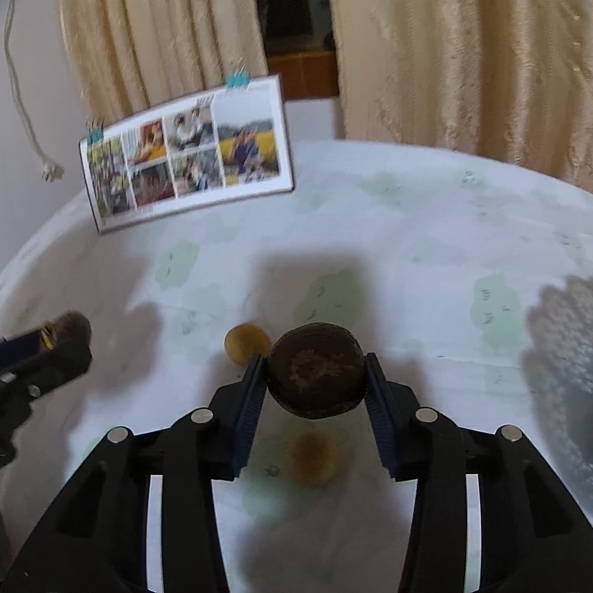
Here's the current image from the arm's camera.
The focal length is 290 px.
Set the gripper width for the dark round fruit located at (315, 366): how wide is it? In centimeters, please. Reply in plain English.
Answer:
Width-wise, the dark round fruit located at (315, 366) comes in at 3.8 cm.
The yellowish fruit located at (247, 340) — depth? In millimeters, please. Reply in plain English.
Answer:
From the lens, the yellowish fruit located at (247, 340) is about 162 mm away.
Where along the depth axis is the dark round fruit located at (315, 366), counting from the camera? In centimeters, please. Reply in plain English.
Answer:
Seen from the camera, the dark round fruit located at (315, 366) lies at a depth of 10.6 cm.
